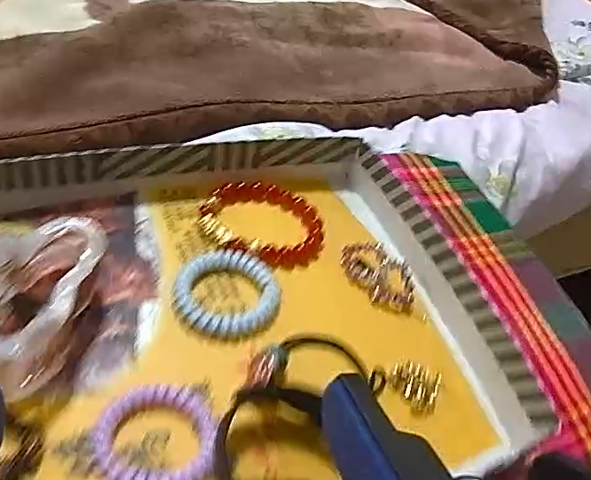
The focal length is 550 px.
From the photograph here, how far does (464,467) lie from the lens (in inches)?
9.43

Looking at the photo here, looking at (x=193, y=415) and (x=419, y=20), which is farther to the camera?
(x=419, y=20)

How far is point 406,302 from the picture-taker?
30.5 centimetres

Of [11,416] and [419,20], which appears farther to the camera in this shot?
[419,20]

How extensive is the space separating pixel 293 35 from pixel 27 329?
2.046 feet

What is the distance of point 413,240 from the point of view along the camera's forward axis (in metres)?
0.330

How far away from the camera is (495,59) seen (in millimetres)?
837

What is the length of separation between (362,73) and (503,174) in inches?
8.66

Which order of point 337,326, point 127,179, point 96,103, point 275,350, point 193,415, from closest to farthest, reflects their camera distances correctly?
point 193,415
point 275,350
point 337,326
point 127,179
point 96,103

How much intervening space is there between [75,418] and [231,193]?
6.85 inches

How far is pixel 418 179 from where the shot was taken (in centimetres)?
41.1

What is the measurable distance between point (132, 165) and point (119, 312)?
0.098m

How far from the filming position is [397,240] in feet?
1.123

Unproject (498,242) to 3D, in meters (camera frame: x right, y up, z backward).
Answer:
(0.149, -0.002, -0.378)

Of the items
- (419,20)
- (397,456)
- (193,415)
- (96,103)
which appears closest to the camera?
(397,456)

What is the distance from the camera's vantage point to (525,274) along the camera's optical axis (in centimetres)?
35.9

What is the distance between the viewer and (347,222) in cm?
35.0

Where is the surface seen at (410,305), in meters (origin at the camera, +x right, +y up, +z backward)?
(0.067, -0.037, -0.307)

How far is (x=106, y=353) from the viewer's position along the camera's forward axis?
237mm

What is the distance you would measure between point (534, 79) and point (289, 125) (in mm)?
496

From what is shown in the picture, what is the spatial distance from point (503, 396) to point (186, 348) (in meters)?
0.165

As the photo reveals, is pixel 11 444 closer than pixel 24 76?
Yes

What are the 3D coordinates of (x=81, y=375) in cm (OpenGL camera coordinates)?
(-9.4, -6.2, -22.5)
